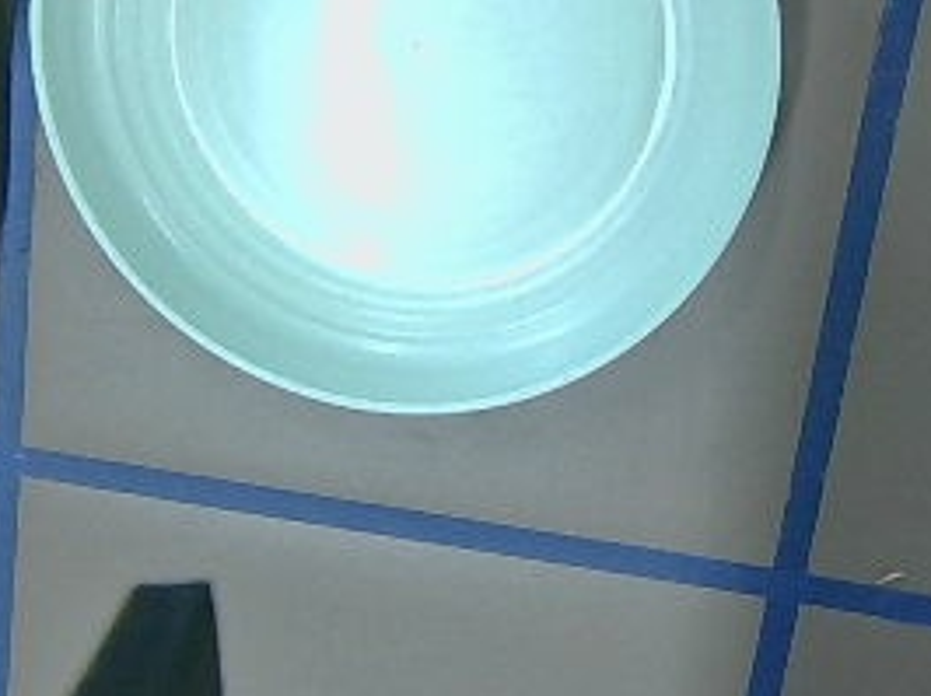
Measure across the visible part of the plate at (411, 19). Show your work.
True size ≈ 19.5 cm
Edge pixels: (33, 36), (778, 36)
Apparent size = 778 - 33 = 745 px
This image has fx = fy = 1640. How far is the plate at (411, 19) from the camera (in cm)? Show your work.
Distance from the camera = focal length · true size / apparent size = 1640 · 19.5 / 745 = 42.9 cm
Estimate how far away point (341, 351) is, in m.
0.457
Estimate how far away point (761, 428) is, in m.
0.475
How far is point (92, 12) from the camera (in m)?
0.436
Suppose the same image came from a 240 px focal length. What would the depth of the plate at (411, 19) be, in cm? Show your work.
Distance from the camera = focal length · true size / apparent size = 240 · 19.5 / 745 = 6.3 cm
